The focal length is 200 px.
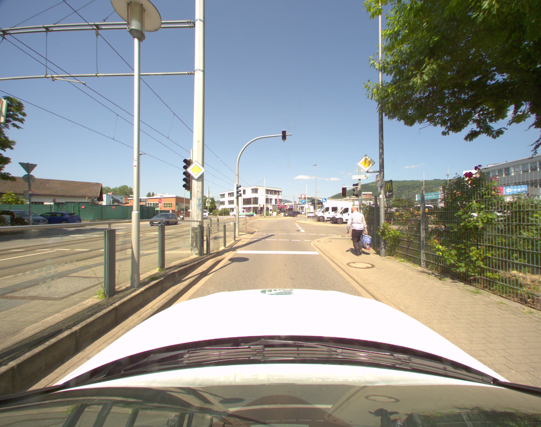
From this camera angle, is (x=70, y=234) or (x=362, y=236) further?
(x=70, y=234)

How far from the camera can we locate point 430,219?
193 inches

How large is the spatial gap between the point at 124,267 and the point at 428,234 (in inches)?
284

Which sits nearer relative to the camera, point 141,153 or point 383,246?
point 141,153

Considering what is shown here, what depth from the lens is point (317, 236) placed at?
1319 centimetres

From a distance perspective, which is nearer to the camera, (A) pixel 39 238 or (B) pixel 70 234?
(A) pixel 39 238

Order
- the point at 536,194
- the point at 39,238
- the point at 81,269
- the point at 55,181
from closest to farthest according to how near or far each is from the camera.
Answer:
the point at 536,194 → the point at 81,269 → the point at 39,238 → the point at 55,181

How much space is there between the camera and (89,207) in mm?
24163

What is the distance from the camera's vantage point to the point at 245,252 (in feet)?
25.4

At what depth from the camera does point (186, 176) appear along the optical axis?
889 centimetres

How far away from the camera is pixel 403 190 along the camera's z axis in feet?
19.3

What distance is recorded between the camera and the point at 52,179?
38126 mm

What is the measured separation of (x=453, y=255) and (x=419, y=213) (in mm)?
1403

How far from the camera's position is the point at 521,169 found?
3.09m

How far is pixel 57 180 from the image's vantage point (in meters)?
38.6

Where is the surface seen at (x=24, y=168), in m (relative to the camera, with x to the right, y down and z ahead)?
(-17.20, -2.97, 13.97)

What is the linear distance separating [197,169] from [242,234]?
7638 millimetres

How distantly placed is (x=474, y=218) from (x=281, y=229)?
45.8ft

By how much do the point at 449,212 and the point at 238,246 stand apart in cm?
714

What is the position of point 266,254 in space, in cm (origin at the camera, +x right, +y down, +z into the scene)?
(-29, 151, 736)

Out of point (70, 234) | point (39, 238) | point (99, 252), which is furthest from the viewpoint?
point (70, 234)

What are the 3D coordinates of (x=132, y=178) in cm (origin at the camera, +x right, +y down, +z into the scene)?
(-223, -53, 319)

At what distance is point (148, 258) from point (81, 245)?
494cm
